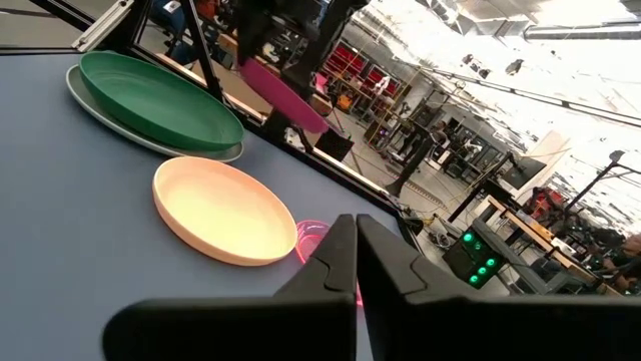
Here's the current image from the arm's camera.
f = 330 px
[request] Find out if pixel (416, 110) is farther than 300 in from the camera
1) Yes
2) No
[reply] 2) No
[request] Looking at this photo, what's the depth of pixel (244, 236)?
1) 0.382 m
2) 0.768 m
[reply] 1) 0.382 m
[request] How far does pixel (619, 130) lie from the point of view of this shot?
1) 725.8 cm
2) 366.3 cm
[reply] 2) 366.3 cm
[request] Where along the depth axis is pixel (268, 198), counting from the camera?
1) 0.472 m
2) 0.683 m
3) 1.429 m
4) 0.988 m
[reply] 1) 0.472 m
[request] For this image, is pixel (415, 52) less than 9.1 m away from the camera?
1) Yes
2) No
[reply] 1) Yes
